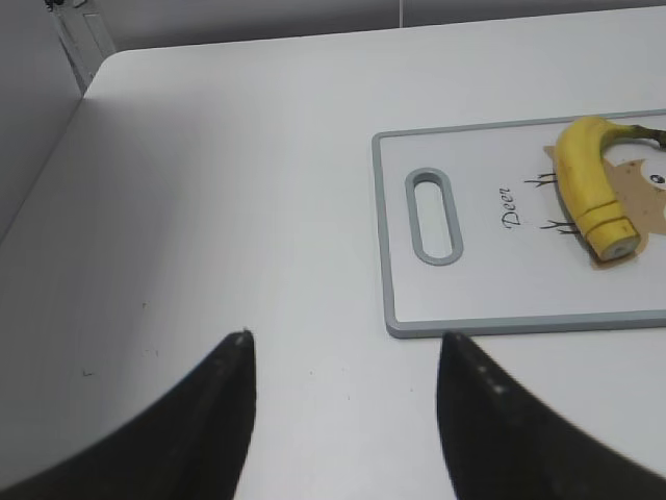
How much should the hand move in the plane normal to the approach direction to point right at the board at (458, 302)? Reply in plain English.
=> Aligning the claw with the board at (458, 302) in the gripper's own frame takes 8.9 centimetres right and 11.2 centimetres down.
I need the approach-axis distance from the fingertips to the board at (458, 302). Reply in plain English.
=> Only counting the approach direction, the board at (458, 302) is forward of the fingertip plane by 24.3 centimetres.
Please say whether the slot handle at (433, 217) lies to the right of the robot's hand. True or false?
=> True
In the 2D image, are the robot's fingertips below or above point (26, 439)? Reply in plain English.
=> The robot's fingertips appear above point (26, 439) in the 2D image.
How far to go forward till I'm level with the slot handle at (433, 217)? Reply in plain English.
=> To be level with the slot handle at (433, 217), the gripper must still advance 32.1 centimetres.
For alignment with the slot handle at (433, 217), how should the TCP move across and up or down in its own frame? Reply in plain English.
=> To center the slot handle at (433, 217) on the tool axis, the gripper moves 8.1 centimetres right and 7.0 centimetres down.
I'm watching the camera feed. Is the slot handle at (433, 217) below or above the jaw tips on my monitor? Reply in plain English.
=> The slot handle at (433, 217) appears above the jaw tips in the photo.
